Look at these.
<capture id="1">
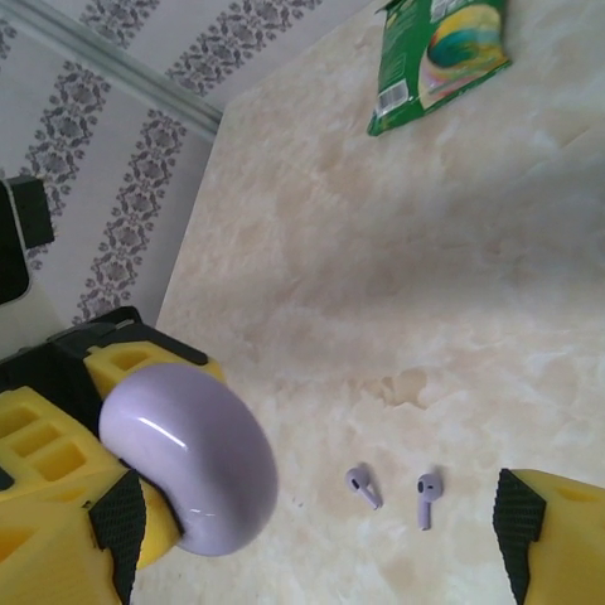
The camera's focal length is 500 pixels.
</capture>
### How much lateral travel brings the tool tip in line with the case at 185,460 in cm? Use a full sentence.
The lateral offset of the case at 185,460 from the gripper fingertips is 2.8cm left.

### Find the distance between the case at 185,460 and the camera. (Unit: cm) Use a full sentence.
The estimated depth of the case at 185,460 from the camera is 10.4cm.

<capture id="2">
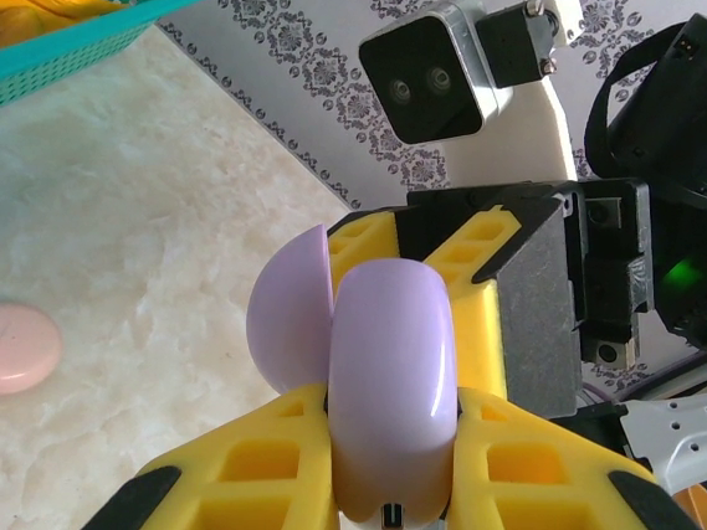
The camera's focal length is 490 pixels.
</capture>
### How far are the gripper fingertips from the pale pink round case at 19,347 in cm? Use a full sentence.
The separation between the fingertips and the pale pink round case at 19,347 measures 24.9cm.

